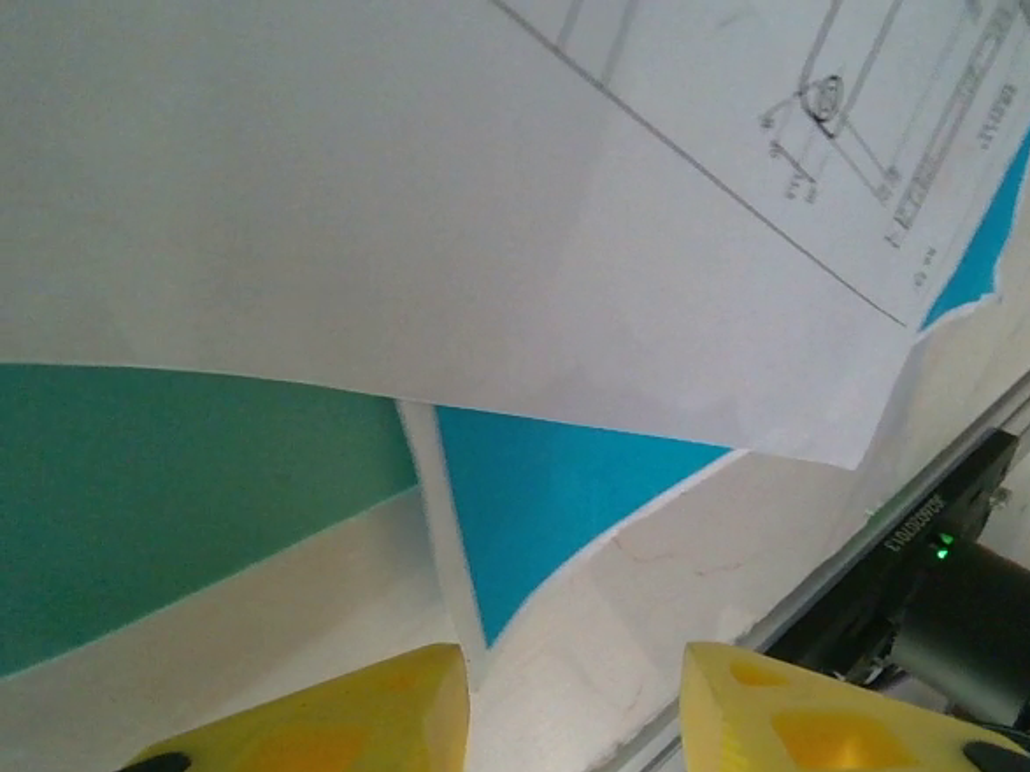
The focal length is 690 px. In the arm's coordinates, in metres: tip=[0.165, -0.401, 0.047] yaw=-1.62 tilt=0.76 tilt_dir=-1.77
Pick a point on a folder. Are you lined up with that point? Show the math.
Folder: pixel (176, 474)
Where the gripper would land if lowered straight down: (463, 580)
Error right in the image ≈ -0.032 m
Error up in the image ≈ 0.035 m
Image right, in the arm's axes = (cos(yaw), sin(yaw)) = (cos(-1.62), sin(-1.62)) = (-0.049, -0.999)
Image up, in the arm's axes = (-sin(yaw), cos(yaw)) = (0.999, -0.049)
Move = error right × image right + error up × image up = -0.032 × (-0.049, -0.999) + 0.035 × (0.999, -0.049) = (0.037, 0.030) m
Target = tip + move = (0.165, -0.401) + (0.037, 0.030) = (0.202, -0.371) m
Distance to move = √(0.037² + 0.030²) = 0.048 m
Lined up (within 0.02 m)? 0.048 ≥ 0.02, so no
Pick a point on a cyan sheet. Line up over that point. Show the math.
Cyan sheet: pixel (544, 509)
Where the gripper would land if lowered straight down: (463, 580)
Error right in the image ≈ 0.018 m
Error up in the image ≈ 0.005 m
Image right, in the arm's axes = (cos(yaw), sin(yaw)) = (cos(-1.62), sin(-1.62)) = (-0.049, -0.999)
Image up, in the arm's axes = (-sin(yaw), cos(yaw)) = (0.999, -0.049)
Move = error right × image right + error up × image up = 0.018 × (-0.049, -0.999) + 0.005 × (0.999, -0.049) = (0.004, -0.018) m
Target = tip + move = (0.165, -0.401) + (0.004, -0.018) = (0.169, -0.419) m
Distance to move = √(0.004² + (-0.018)²) = 0.018 m
Lined up before moving (within 0.02 m)? 0.018 < 0.02, so yes
